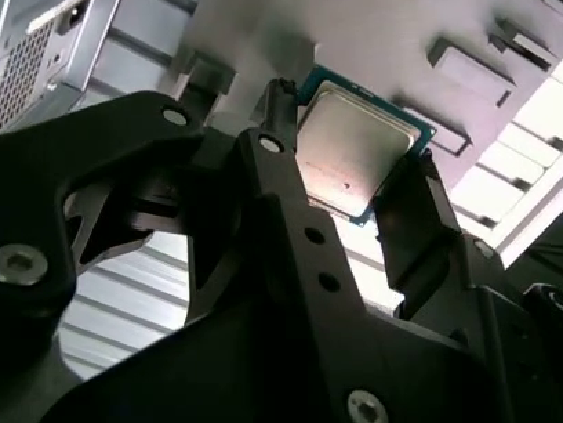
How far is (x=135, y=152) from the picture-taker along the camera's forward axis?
0.10 meters

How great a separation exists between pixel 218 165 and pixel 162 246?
349mm

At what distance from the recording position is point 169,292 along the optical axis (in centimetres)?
48.1

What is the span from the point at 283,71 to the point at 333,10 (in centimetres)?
5.0

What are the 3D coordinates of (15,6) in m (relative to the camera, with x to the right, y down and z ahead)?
(-0.087, -0.067, 0.178)

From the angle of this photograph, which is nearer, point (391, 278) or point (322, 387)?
point (322, 387)

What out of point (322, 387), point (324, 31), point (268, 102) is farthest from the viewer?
point (324, 31)

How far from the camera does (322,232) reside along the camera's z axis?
0.09m

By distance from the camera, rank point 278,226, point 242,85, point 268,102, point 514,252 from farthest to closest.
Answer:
point 514,252
point 242,85
point 268,102
point 278,226

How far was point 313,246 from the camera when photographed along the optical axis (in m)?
0.09

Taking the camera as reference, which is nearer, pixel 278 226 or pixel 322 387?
pixel 322 387

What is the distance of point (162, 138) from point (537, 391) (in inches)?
3.02

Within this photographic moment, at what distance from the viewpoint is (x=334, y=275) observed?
0.269 ft

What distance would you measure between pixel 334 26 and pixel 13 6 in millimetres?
204

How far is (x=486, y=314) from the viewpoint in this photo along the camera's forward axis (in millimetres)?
93

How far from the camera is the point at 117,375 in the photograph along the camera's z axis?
6.5 centimetres

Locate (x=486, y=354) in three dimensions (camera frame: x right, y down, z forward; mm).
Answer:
(32, 22, 84)

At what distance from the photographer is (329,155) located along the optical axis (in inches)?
5.94

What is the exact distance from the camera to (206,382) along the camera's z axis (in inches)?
2.68

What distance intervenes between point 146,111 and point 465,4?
0.28m

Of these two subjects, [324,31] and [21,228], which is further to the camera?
[324,31]

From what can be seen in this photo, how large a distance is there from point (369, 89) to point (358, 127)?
22.3cm

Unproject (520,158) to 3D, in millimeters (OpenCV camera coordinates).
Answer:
(175, -39, 388)
